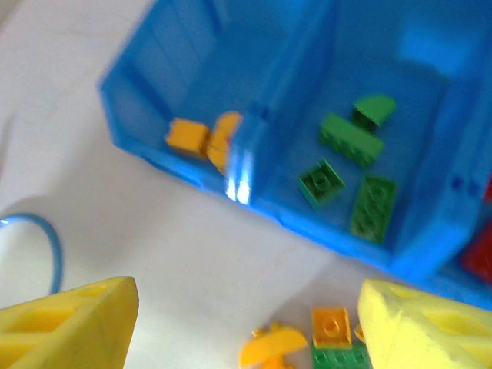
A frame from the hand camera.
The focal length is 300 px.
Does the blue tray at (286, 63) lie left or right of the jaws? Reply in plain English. To line up with the blue tray at (286, 63), the gripper must shift right.
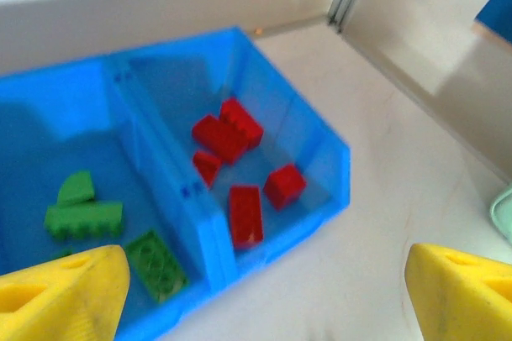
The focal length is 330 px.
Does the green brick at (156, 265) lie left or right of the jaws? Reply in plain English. To line up with the green brick at (156, 265), the gripper must shift left.
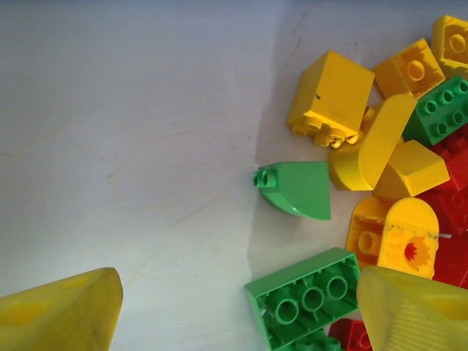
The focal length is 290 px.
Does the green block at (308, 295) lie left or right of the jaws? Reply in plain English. To line up with the green block at (308, 295), the gripper must shift right.
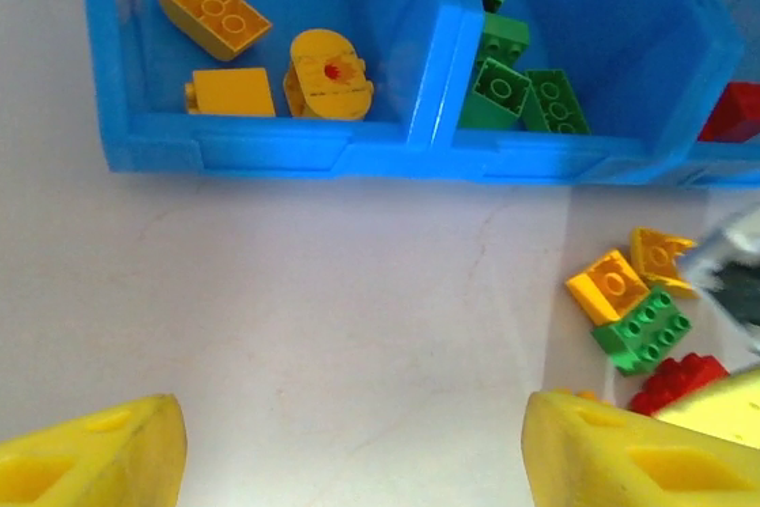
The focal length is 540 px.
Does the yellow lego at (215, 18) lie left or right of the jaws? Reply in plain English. To line up with the yellow lego at (215, 18), the gripper must shift left.
